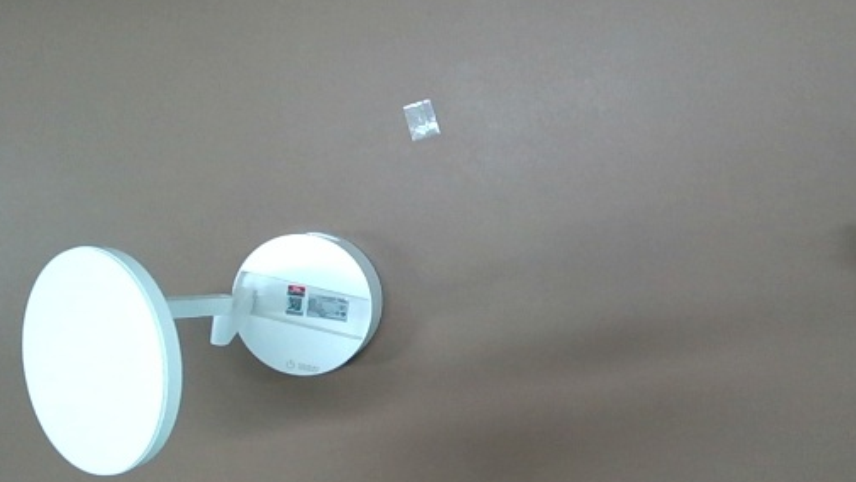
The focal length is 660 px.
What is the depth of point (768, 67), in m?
0.53
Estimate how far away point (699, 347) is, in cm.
55.6
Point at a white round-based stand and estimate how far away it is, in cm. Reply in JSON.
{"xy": [102, 360], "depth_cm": 32.9}
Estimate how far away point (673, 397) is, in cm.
56.1
